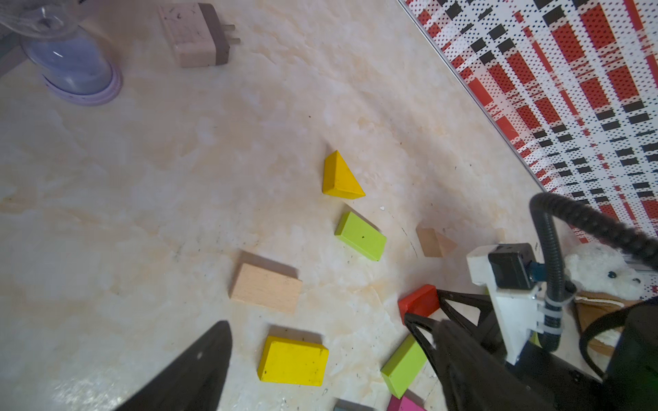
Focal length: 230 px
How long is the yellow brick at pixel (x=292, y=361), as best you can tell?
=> 62 millimeters end to end.
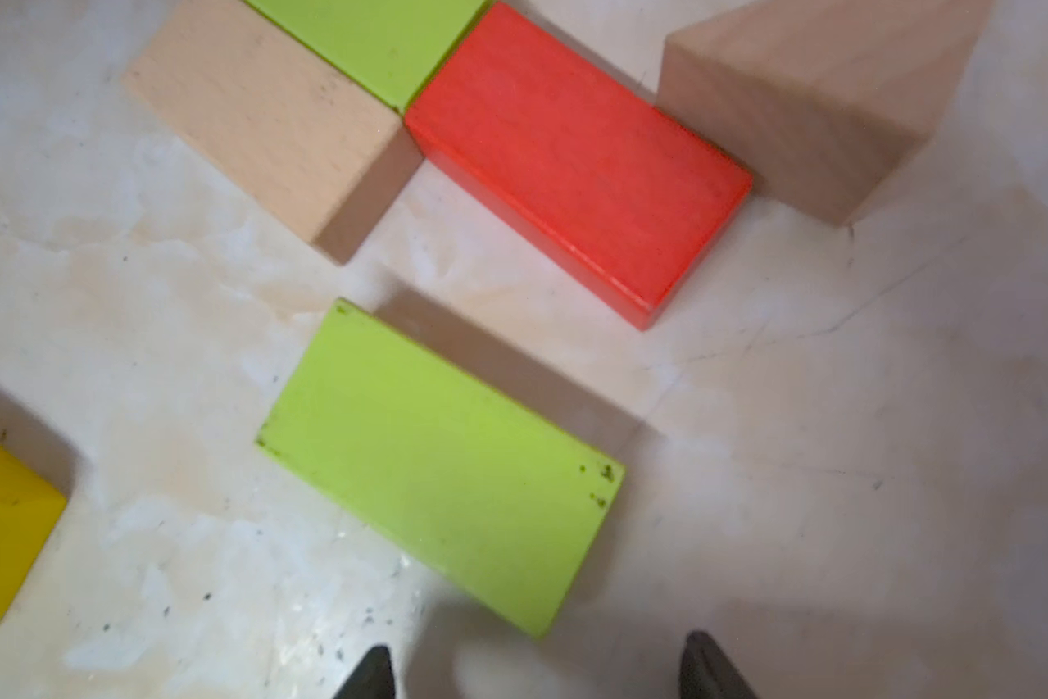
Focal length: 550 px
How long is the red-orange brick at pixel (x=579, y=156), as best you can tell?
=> 59 millimeters end to end.
